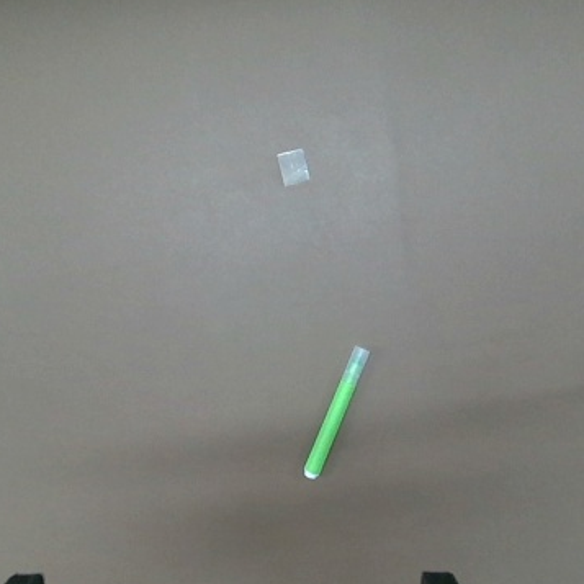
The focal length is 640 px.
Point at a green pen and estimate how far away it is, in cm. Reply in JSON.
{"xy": [347, 385], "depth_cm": 58.5}
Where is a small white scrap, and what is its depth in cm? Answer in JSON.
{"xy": [293, 161], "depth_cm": 57.6}
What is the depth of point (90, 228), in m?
0.591
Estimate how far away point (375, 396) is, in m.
0.595
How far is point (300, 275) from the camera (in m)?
0.587
